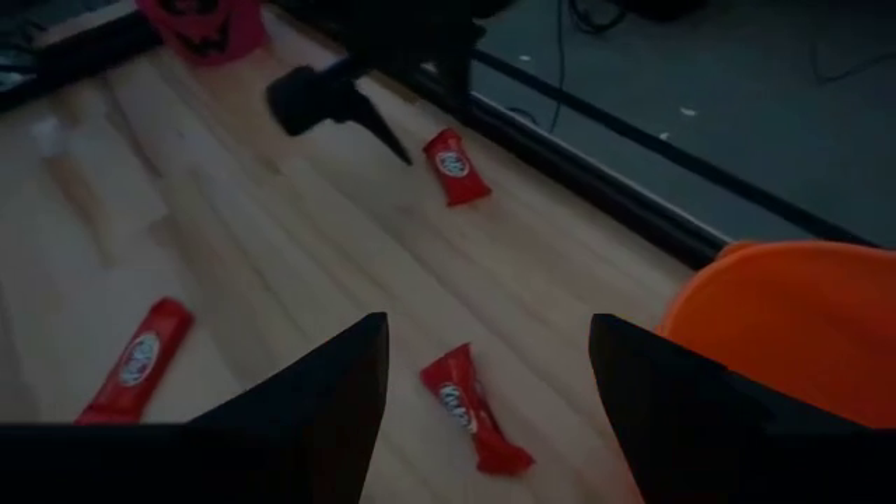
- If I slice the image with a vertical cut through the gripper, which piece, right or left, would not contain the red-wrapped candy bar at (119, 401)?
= right
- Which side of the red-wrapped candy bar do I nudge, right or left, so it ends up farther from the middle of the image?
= right
